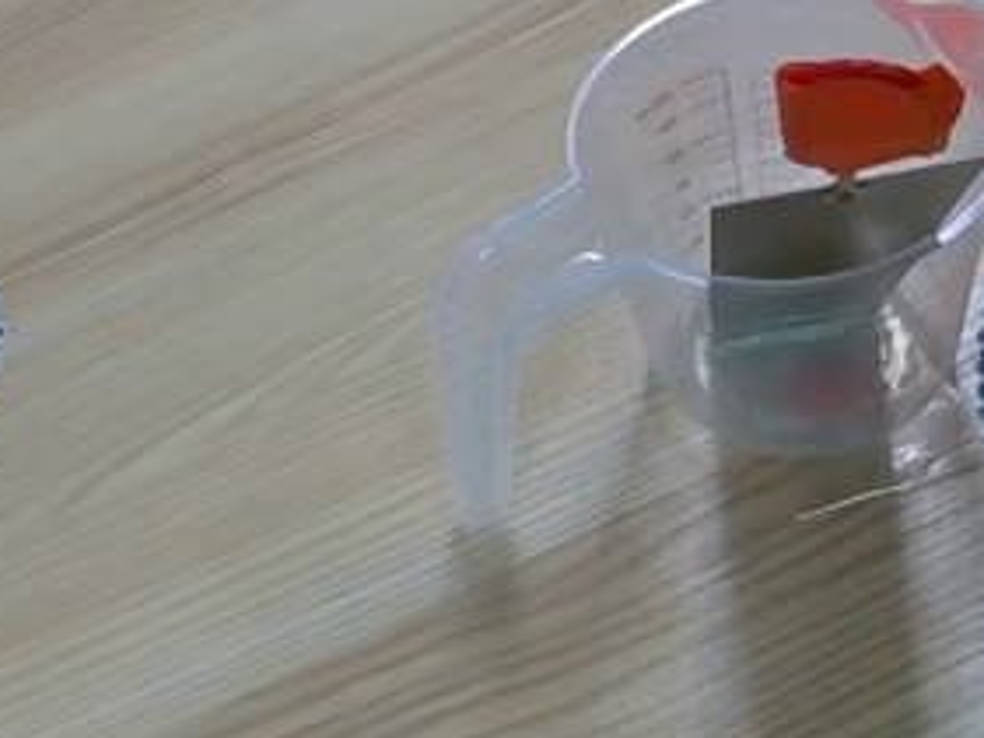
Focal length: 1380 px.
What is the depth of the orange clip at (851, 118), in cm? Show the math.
Actual size ≈ 2.2 cm
Edges: (779, 118), (957, 118)
Apparent size = 957 - 779 = 178 px
Distance = focal length * actual size / apparent size = 1380 * 2.2 / 178 = 17.1 cm
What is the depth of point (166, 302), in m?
0.426
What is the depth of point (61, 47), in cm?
52.8
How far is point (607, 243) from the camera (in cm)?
29.5
